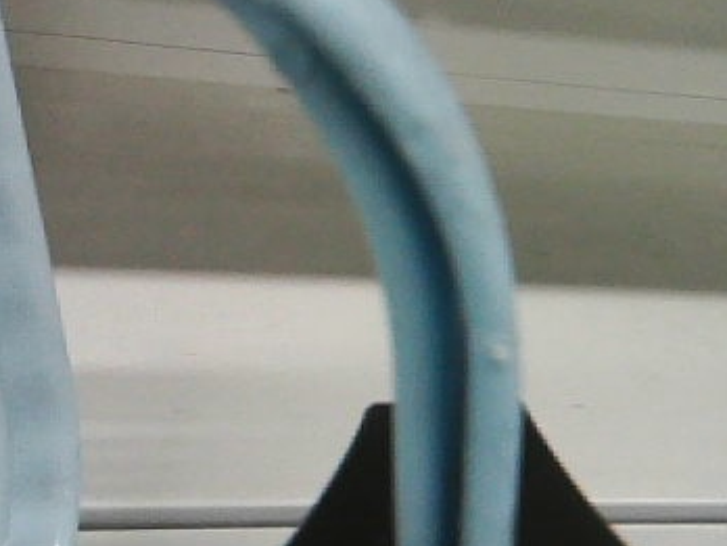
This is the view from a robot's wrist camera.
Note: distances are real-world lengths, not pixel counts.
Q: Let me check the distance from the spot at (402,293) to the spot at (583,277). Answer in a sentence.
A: The spot at (402,293) and the spot at (583,277) are 41.9 cm apart.
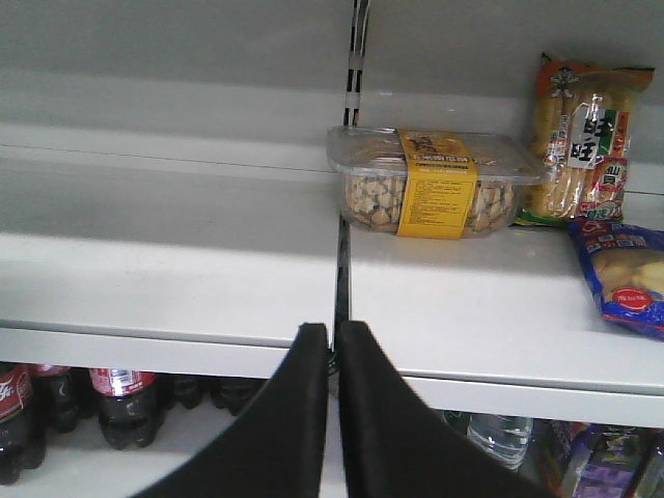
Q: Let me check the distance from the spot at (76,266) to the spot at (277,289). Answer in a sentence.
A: The spot at (76,266) and the spot at (277,289) are 19.7 cm apart.
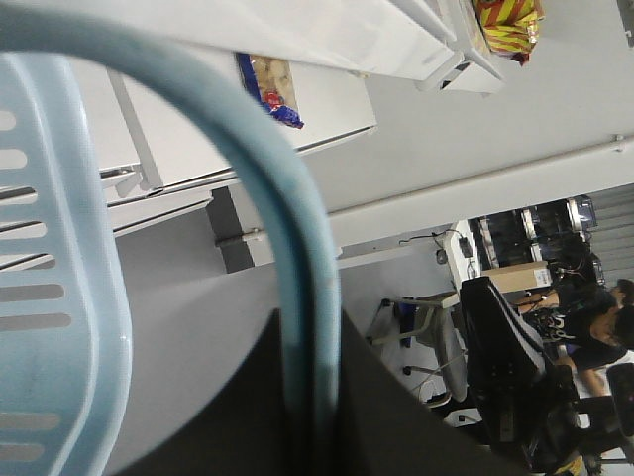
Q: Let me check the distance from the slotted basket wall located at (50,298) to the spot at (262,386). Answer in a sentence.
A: The slotted basket wall located at (50,298) and the spot at (262,386) are 21.0 cm apart.
